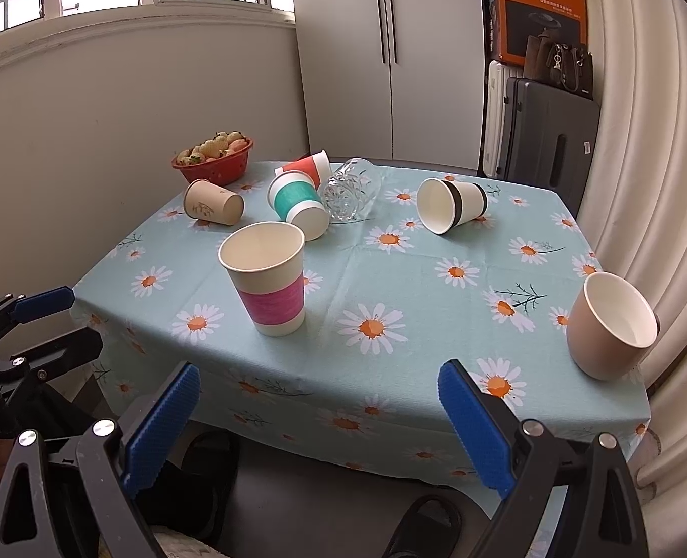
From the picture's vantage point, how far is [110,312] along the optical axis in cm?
32.3

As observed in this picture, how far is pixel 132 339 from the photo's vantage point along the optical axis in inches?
12.77

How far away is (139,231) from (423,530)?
2.469ft

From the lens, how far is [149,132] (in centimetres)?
70.5

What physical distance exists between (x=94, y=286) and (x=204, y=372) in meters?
0.25

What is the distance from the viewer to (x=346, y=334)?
0.29 meters

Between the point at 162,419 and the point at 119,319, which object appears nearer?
the point at 162,419

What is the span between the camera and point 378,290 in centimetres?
33.6

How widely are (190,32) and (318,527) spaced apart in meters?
1.41

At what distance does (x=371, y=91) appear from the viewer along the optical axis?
1.44m

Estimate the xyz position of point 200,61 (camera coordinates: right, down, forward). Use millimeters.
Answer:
(-479, -768, 796)

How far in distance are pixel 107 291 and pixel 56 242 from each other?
38.3cm

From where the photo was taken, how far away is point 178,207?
0.54 meters

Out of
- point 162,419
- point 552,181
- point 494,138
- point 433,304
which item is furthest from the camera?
point 494,138

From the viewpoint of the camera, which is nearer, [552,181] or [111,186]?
[111,186]

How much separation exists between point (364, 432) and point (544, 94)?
3.997 feet

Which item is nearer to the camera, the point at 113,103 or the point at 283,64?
the point at 113,103

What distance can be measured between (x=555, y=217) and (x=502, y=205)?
0.11 meters

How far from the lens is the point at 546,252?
374mm

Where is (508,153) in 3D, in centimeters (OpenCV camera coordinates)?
(73.0, -54.4, 113.3)

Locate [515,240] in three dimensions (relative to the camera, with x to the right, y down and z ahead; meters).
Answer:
(0.252, -0.056, 0.400)

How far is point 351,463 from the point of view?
0.38 m

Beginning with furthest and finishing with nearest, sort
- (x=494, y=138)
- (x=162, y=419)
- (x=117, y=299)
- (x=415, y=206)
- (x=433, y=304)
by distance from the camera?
(x=494, y=138) > (x=415, y=206) > (x=117, y=299) > (x=433, y=304) > (x=162, y=419)
